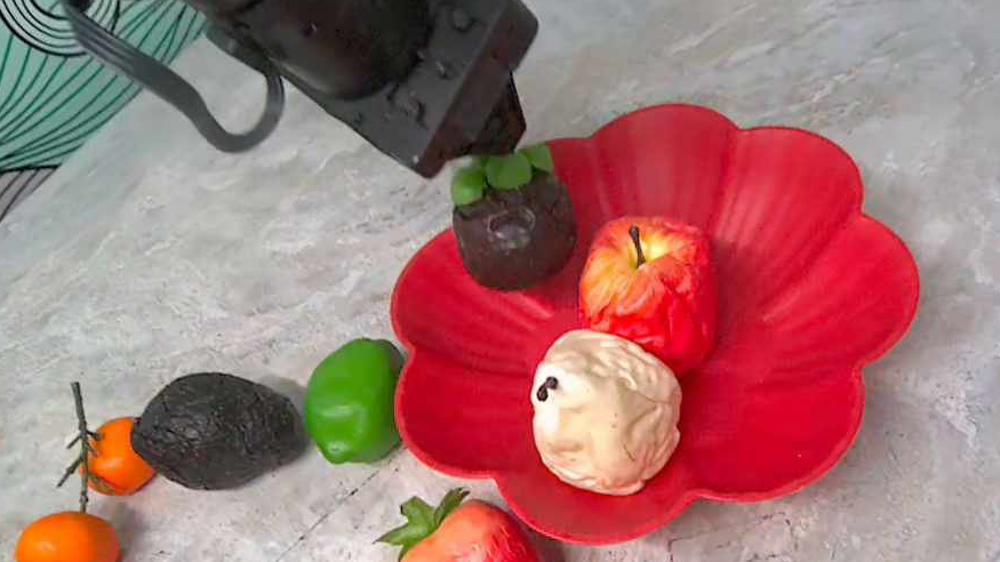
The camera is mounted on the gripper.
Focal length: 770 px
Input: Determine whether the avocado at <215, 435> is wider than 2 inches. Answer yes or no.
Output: Yes
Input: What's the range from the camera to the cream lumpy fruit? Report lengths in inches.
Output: About 12.2 inches.
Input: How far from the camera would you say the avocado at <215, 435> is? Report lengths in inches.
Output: The depth is 15.3 inches.
